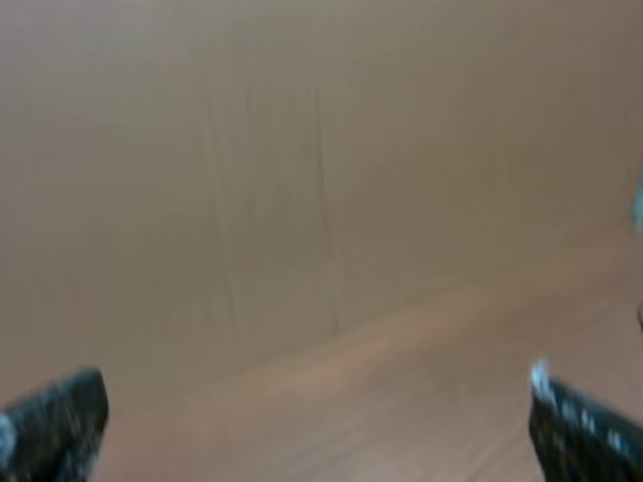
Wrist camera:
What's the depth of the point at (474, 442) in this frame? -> Approximately 48.6 cm.
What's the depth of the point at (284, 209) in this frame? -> Approximately 55.3 cm.
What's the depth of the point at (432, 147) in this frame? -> Approximately 61.1 cm.
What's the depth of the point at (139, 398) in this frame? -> Approximately 56.7 cm.
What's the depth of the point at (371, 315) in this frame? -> Approximately 68.5 cm.
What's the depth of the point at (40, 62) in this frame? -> Approximately 39.3 cm.
